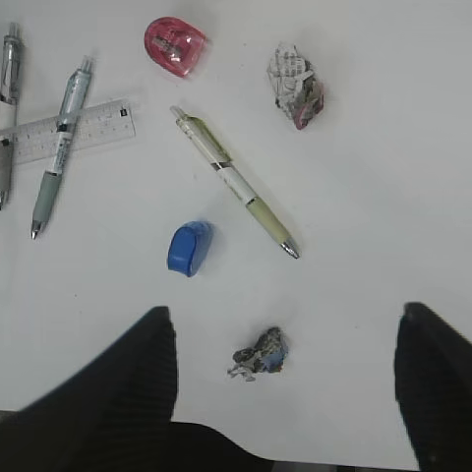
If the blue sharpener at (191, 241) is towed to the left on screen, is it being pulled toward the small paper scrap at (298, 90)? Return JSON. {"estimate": "no"}
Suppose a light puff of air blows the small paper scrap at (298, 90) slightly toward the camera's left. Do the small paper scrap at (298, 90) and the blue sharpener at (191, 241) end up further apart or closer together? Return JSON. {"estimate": "closer together"}
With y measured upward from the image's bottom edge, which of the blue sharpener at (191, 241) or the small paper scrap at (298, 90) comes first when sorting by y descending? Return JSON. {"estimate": "the small paper scrap"}
